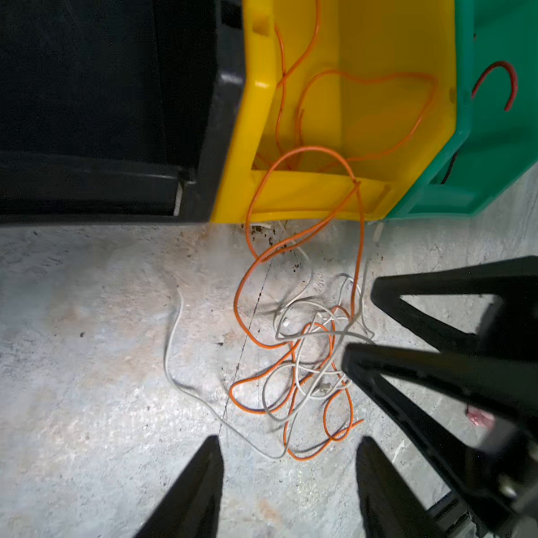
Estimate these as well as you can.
1. Imagine someone sliding the black bin at (57, 110) over to the yellow bin at (379, 38). Right or left, in the image?
A) left
B) right
B
2. If the camera-carrying gripper advances 20 cm, do the fingertips travel past the point even with the black bin at (57, 110)?
A) Yes
B) No
A
